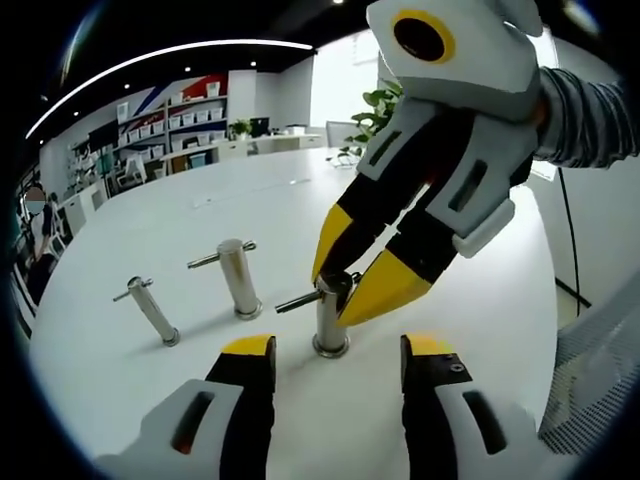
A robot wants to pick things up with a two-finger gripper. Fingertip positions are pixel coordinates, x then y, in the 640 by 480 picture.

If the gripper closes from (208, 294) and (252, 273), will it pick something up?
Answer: No

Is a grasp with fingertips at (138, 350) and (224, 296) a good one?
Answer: No

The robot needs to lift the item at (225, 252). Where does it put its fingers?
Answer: [[185, 306], [273, 263]]

